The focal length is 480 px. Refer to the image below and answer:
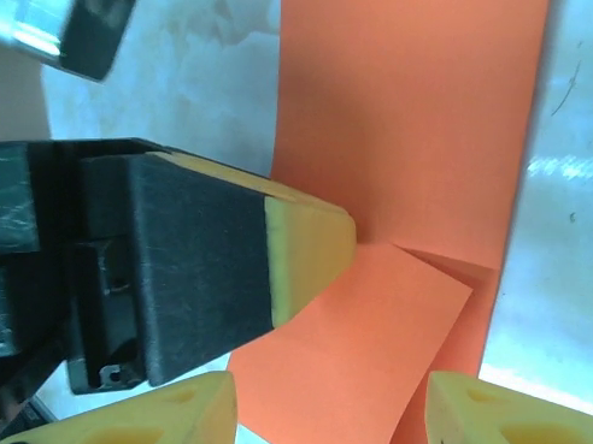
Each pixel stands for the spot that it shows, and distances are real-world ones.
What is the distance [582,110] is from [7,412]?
5.81 inches

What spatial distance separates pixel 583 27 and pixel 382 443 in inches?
5.40

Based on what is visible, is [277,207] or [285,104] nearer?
[277,207]

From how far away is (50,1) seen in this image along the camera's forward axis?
0.108 meters

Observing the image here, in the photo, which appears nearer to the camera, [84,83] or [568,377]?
[568,377]

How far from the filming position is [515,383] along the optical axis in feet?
0.413

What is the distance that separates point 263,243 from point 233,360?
10.9 cm

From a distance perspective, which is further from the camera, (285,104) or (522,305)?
(285,104)

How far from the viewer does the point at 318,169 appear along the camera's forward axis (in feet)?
0.555

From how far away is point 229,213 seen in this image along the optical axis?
117mm

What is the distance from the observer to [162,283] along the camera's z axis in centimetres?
11.5

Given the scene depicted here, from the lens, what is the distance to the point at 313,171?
0.171 m

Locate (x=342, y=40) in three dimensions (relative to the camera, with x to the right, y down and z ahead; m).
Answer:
(0.016, -0.061, 0.158)

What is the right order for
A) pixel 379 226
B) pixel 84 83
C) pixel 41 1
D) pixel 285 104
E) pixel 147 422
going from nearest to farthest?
pixel 147 422 → pixel 41 1 → pixel 379 226 → pixel 285 104 → pixel 84 83

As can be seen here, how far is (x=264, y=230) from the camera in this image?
12.0cm

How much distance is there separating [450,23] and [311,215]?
0.067 meters

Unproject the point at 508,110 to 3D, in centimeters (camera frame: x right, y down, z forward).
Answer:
(5.6, -3.0, 12.1)

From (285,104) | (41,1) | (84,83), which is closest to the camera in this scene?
(41,1)

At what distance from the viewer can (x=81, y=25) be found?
11.4 centimetres

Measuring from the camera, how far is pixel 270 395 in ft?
0.644

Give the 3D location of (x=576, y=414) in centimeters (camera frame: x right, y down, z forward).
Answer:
(4.2, 2.9, 6.8)

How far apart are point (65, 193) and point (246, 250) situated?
44 millimetres

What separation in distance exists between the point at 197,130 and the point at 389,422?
14.7cm
